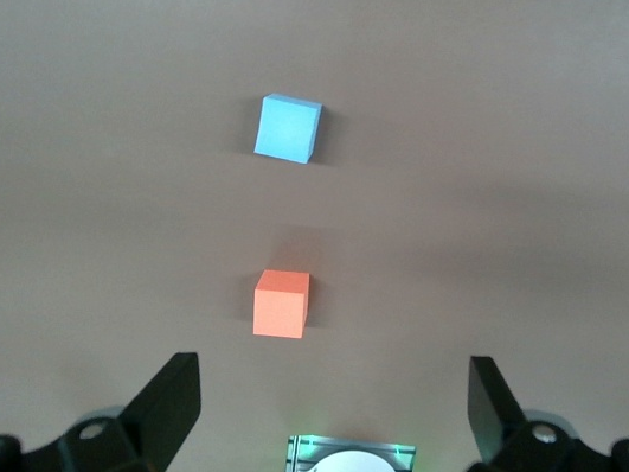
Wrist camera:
**I'm aiming for the blue block near <288, 126>: left or right from here? Answer in JSON.**
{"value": "left"}

**Give the along-axis distance from the fingertip plane to the blue block near <288, 126>. (Unit: mm) Answer in JSON.**
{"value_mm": 349}

